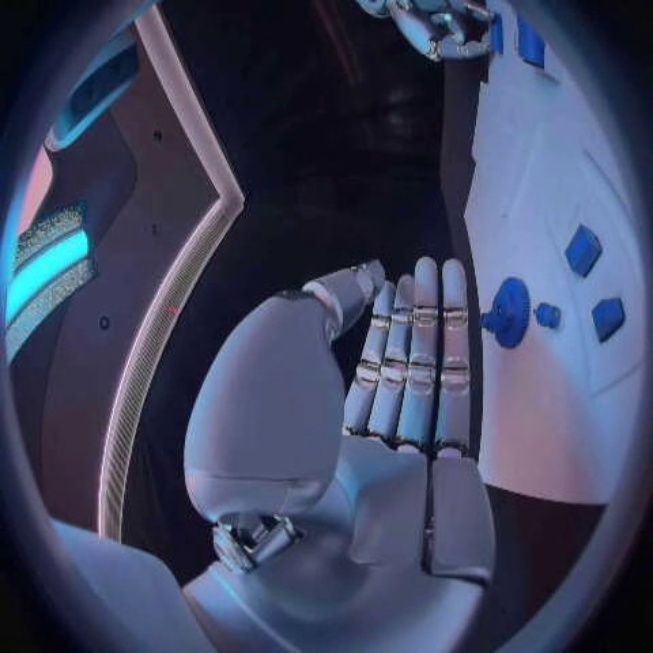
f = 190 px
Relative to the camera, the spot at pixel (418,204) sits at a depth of 69.2 centimetres.
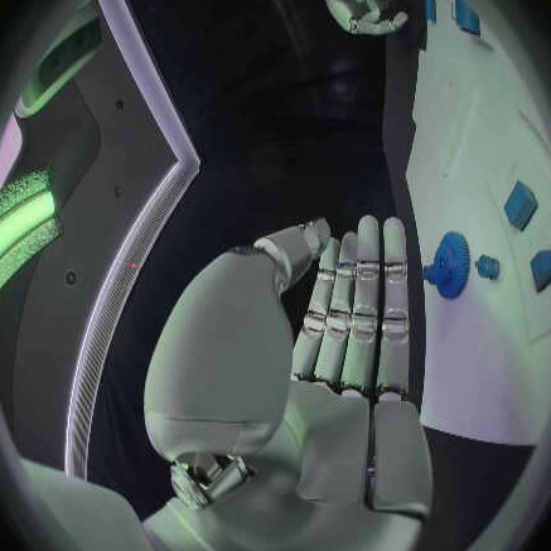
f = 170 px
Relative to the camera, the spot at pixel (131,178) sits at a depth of 101.6 centimetres.
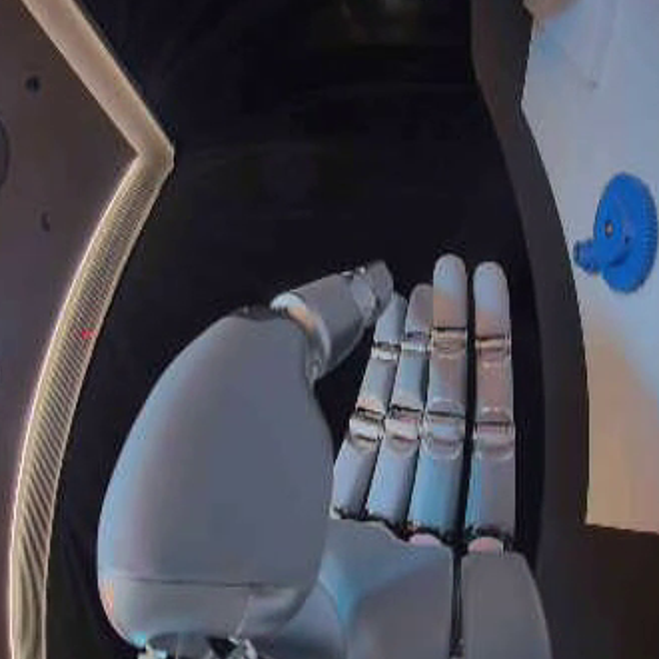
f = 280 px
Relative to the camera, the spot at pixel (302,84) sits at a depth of 85.0 centimetres.
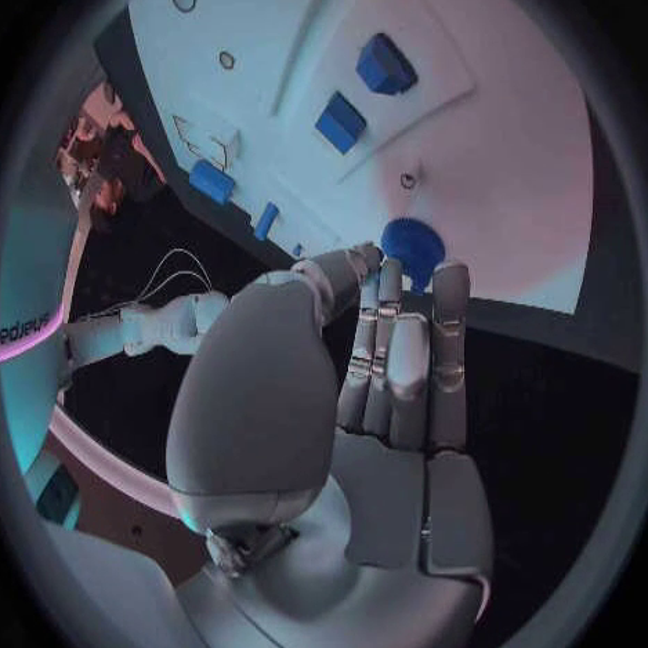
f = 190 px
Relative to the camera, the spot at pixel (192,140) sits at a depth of 12.9 centimetres.
